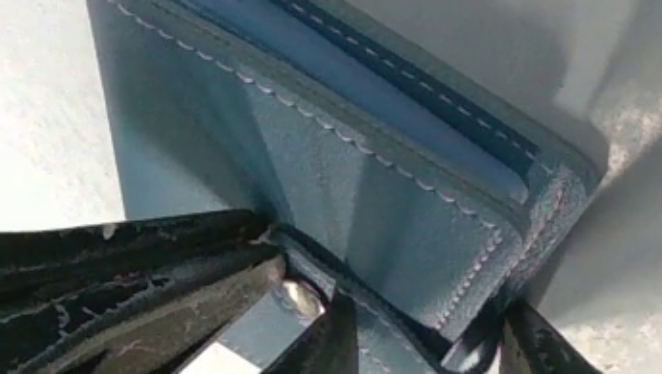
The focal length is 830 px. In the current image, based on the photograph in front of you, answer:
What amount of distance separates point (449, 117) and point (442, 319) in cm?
3.5

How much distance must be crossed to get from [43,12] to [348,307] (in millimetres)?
78

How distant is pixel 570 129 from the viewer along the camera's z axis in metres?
0.098

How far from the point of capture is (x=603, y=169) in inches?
3.92

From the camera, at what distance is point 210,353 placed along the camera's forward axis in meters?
0.262

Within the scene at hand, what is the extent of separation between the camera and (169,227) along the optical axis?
0.132 meters

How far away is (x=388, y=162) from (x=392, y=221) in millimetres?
12

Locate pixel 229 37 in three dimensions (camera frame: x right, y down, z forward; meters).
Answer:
(-0.013, -0.019, 0.111)

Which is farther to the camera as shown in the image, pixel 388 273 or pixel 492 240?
pixel 388 273

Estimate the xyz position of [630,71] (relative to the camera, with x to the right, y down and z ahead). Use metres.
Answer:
(0.032, -0.012, 0.086)

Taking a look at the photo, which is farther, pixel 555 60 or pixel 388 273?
pixel 388 273

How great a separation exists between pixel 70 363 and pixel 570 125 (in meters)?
0.072

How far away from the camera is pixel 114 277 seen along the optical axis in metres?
0.123

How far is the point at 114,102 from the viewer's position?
13.8 centimetres

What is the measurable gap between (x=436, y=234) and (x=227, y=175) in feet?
0.131

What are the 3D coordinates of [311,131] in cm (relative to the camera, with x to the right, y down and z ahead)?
(-0.2, -0.7, 11.0)

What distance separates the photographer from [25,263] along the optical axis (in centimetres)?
11.6

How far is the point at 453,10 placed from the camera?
9.6cm

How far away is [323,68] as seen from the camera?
0.108 m
